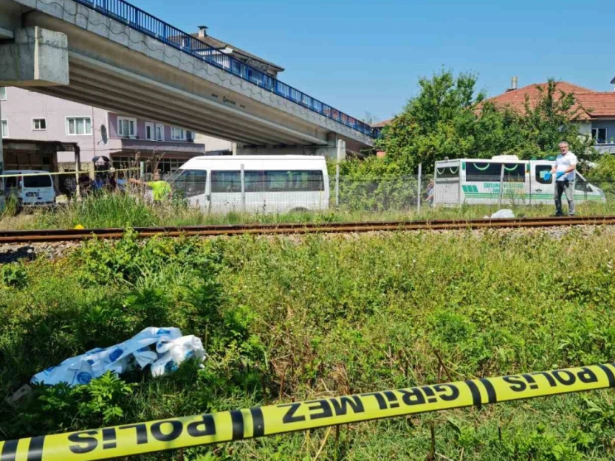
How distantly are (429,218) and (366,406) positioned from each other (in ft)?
41.2

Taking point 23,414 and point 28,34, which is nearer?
point 23,414

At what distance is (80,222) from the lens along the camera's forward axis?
12339mm

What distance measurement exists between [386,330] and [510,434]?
78.3 inches

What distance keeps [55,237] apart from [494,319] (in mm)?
7561

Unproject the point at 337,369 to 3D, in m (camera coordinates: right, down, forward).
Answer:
(0.24, 1.10, 4.69)

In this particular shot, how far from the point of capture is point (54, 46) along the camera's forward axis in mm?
18813

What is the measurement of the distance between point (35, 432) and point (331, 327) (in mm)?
2887

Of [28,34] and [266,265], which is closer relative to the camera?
[266,265]

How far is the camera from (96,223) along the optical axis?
12232 millimetres

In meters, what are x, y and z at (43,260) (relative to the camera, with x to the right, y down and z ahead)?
(-3.91, 0.45, 8.98)

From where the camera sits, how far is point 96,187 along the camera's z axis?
44.9ft

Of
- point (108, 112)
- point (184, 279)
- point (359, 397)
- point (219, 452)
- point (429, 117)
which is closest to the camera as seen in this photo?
point (359, 397)

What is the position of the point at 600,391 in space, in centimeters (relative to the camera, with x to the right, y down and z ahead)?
(207, 114, 413)

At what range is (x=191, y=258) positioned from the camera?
874 cm

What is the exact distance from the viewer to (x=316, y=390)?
4594 mm

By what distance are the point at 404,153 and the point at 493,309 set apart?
82.9 ft

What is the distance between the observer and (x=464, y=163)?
66.2 feet

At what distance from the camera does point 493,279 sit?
735 cm

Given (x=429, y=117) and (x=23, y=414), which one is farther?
(x=429, y=117)

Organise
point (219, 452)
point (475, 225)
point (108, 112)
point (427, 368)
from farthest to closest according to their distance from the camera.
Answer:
point (108, 112), point (475, 225), point (427, 368), point (219, 452)

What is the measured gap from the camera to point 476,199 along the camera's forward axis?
19.3 metres

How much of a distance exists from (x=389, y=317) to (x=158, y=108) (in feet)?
92.6
